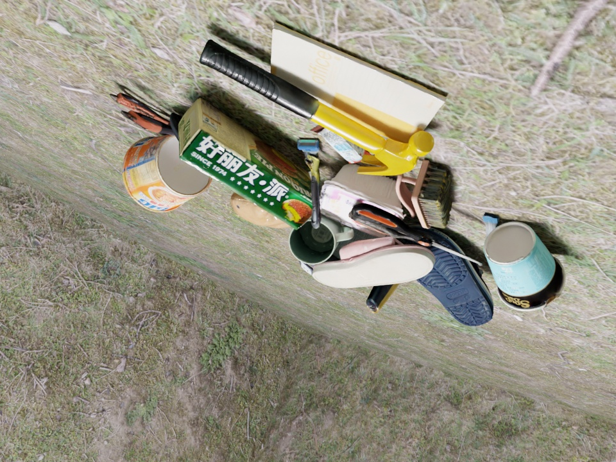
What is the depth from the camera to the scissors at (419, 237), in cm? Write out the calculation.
Edges: (351, 210), (482, 264)
Physical span across the line of sight ≈ 22.0 cm
Apparent span = √((482 − 351)² + (264 − 210)²) = 142 px
Focal length ≈ 590 px
Distance = focal length × physical span ÷ apparent span = 590 × 22.0 ÷ 142 = 91.4 cm
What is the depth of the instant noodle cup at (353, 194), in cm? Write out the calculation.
Edges: (322, 185), (404, 218)
Physical span across the line of sight ≈ 14.6 cm
Apparent span = √((404 − 322)² + (218 − 185)²) = 88 px
Distance = focal length × physical span ÷ apparent span = 590 × 14.6 ÷ 88 = 97.9 cm
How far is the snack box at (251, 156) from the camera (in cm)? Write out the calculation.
Edges: (179, 121), (311, 212)
Physical span across the line of sight ≈ 25.7 cm
Apparent span = √((311 − 179)² + (212 − 121)²) = 160 px
Distance = focal length × physical span ÷ apparent span = 590 × 25.7 ÷ 160 = 94.8 cm
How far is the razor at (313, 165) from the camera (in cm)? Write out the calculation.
Edges: (313, 138), (313, 230)
Physical span across the line of sight ≈ 14.5 cm
Apparent span = 230 − 138 = 92 px
Distance = focal length × physical span ÷ apparent span = 590 × 14.5 ÷ 92 = 93.0 cm
